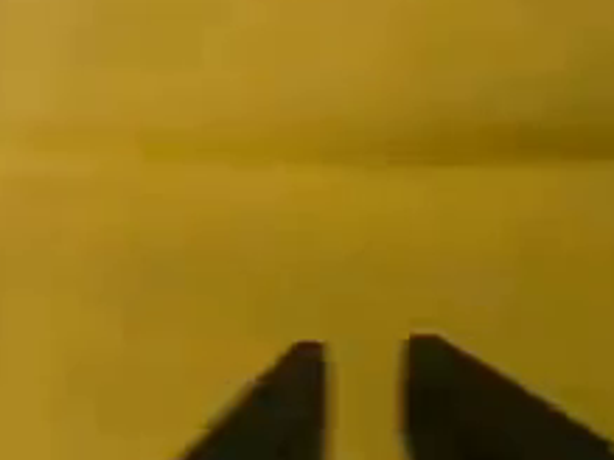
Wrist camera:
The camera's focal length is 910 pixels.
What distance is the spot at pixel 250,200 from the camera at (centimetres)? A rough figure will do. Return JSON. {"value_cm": 15}
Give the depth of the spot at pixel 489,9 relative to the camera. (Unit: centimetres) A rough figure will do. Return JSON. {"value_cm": 15}
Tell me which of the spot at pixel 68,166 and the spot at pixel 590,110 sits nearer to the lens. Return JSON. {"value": "spot at pixel 590,110"}
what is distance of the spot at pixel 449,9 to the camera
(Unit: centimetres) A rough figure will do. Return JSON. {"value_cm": 15}
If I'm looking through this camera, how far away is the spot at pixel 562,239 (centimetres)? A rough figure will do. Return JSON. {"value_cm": 15}
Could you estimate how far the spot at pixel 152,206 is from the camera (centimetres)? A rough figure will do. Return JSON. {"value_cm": 16}
